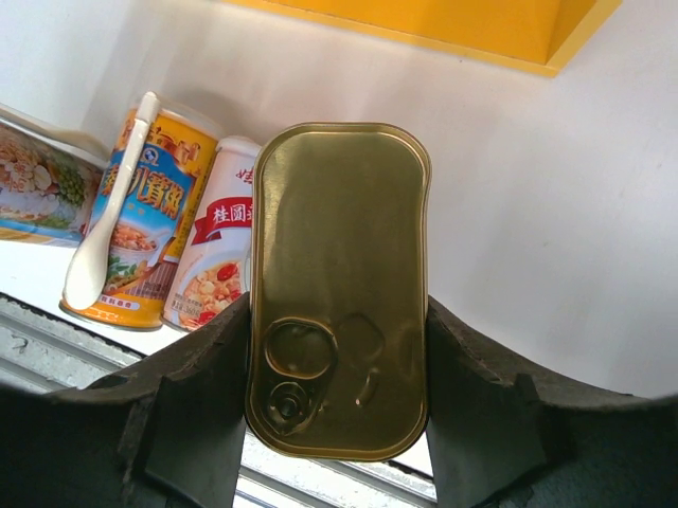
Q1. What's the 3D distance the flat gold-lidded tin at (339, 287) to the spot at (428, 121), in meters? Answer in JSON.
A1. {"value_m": 0.224}

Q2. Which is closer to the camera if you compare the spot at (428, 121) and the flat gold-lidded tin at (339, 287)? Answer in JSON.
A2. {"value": "flat gold-lidded tin at (339, 287)"}

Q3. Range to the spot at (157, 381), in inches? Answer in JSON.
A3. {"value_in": 2.9}

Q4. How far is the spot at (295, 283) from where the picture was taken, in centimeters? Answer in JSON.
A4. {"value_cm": 12.6}

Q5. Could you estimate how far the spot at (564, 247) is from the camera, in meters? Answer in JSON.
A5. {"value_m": 0.295}

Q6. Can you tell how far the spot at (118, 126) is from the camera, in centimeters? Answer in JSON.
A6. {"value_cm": 32.3}

